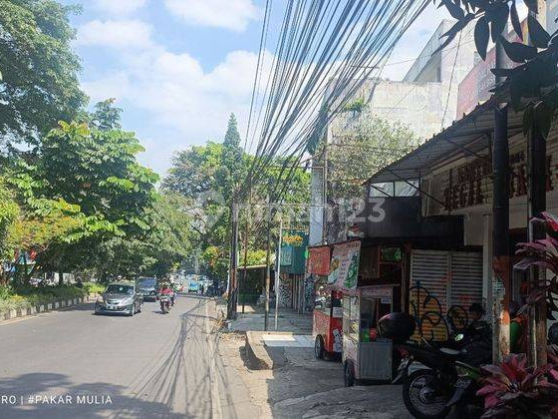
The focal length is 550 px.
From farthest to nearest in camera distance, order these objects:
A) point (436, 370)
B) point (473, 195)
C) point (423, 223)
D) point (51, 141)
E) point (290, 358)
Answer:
point (51, 141) > point (290, 358) > point (423, 223) > point (473, 195) > point (436, 370)

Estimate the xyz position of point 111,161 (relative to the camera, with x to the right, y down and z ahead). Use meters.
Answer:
(-7.07, -2.04, 23.52)

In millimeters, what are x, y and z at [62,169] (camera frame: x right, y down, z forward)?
(-8942, -1666, 23089)

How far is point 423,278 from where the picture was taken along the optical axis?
8.91m

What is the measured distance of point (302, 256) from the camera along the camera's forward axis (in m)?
29.0

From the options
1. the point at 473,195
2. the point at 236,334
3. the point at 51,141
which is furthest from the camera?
the point at 51,141

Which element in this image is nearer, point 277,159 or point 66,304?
point 277,159

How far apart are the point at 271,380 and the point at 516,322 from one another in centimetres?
548

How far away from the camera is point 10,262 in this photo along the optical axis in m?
25.6

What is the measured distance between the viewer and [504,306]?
3.71 meters

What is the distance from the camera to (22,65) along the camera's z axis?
65.9 ft

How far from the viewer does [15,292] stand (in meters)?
23.3

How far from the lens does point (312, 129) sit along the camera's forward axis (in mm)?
6240

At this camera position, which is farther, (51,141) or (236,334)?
(51,141)

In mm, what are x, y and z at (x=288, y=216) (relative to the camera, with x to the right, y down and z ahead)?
(587, 460, 34089)

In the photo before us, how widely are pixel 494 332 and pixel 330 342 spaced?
8.27m

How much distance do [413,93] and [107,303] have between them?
15803 mm

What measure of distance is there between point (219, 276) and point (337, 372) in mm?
37140

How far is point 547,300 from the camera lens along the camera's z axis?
290 cm

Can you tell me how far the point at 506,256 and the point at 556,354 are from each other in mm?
905

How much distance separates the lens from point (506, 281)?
3.60 metres

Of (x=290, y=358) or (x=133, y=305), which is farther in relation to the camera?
(x=133, y=305)

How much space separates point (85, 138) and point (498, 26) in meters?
22.5
